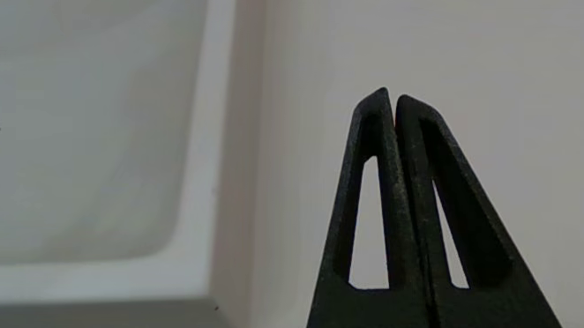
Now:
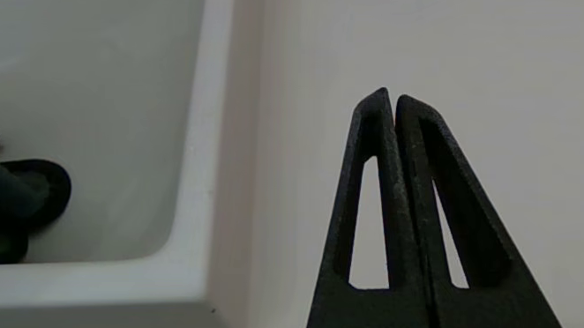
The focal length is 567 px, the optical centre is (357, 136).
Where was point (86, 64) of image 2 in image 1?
[88, 64]
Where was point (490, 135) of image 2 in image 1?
[490, 135]
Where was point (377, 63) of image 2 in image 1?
[378, 64]
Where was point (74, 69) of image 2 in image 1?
[76, 69]
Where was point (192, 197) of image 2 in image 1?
[195, 195]
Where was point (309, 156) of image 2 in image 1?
[310, 155]
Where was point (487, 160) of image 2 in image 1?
[487, 160]
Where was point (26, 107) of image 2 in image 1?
[28, 106]
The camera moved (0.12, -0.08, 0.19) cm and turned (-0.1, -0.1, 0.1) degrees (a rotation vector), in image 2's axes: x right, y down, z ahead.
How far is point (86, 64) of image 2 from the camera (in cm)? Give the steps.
In image 1: (88, 64)
Lens distortion: small
With the camera's turn undone = (88, 64) rotated by (0.1, 0.1, -0.1) degrees = (89, 64)
Shift in x = 89 - 86 = 3 px, too small to triangulate
Depth: about 37.9 cm
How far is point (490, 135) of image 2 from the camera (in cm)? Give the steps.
In image 1: (490, 135)
Lens distortion: small
With the camera's turn undone = (490, 135) rotated by (0.1, 0.1, -0.1) degrees = (491, 134)
Shift in x = 491 - 490 = 1 px, too small to triangulate
Depth: about 29.8 cm
